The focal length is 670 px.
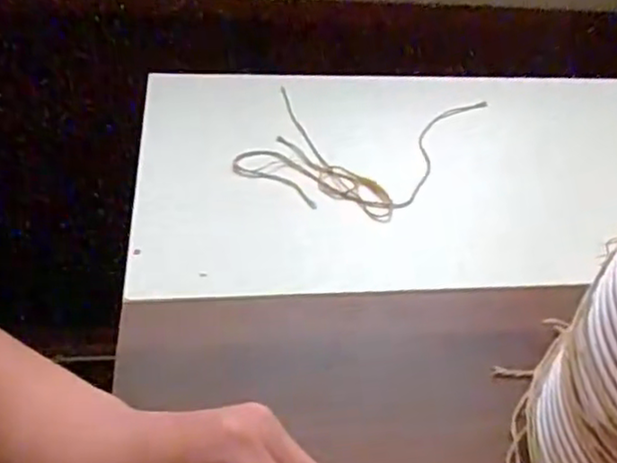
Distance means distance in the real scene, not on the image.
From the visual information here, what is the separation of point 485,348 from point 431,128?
0.810 ft

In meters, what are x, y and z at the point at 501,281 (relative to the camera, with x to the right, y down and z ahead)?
(0.137, 0.036, 0.472)

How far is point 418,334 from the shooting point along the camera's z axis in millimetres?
437

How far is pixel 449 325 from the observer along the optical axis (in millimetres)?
443

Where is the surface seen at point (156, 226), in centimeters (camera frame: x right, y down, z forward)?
(-11.0, -0.4, 48.5)

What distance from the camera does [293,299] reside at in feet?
1.46

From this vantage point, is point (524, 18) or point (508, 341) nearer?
point (508, 341)

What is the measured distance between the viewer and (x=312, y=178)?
0.54 m

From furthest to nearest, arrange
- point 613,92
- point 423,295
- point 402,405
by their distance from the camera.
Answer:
1. point 613,92
2. point 423,295
3. point 402,405

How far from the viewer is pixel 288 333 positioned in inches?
16.90

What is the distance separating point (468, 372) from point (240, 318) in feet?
0.49

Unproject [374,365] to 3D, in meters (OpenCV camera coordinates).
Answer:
(0.042, 0.084, 0.420)

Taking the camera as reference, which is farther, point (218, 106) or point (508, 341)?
point (218, 106)

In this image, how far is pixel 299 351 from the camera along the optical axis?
422 millimetres

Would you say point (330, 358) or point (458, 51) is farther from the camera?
point (458, 51)

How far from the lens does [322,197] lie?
1.723 feet

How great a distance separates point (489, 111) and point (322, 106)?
162mm

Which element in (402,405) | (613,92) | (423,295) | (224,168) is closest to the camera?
(402,405)

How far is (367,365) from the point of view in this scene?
1.375 ft

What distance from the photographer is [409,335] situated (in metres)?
0.44

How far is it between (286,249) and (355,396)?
0.398 feet

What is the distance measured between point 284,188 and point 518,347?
214mm

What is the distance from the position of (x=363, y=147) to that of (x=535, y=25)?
0.49m
